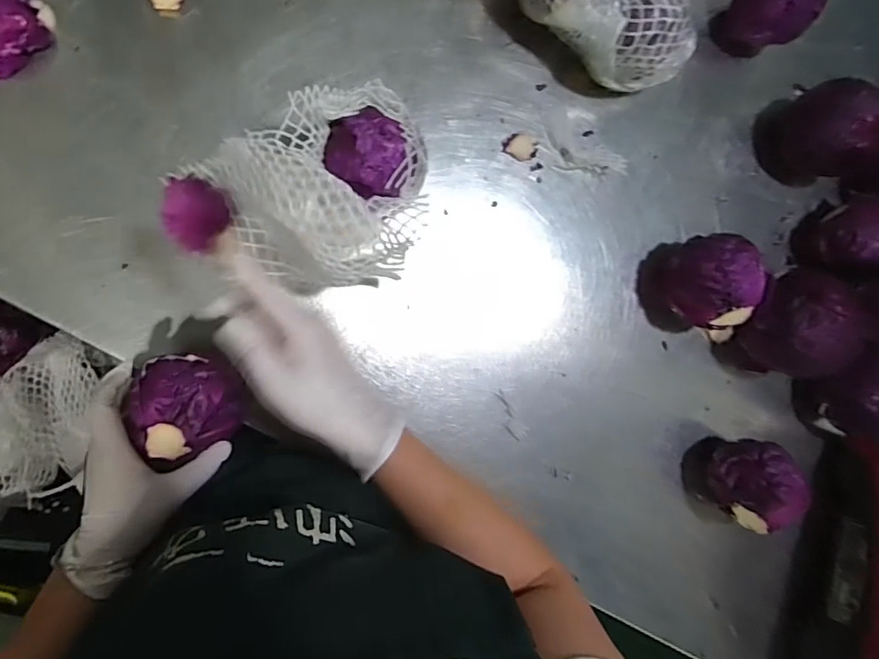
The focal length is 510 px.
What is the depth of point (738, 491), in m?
0.480
